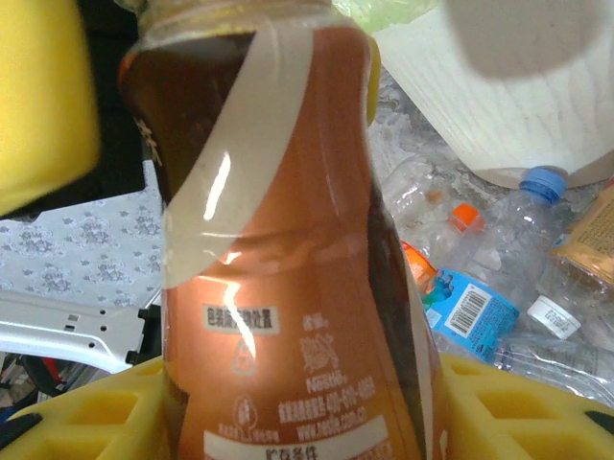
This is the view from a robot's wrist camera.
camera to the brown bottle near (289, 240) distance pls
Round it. 6 cm
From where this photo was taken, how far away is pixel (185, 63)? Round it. 5 cm
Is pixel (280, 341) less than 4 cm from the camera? no
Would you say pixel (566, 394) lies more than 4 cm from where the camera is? yes
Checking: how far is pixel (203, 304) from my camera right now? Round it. 6 cm
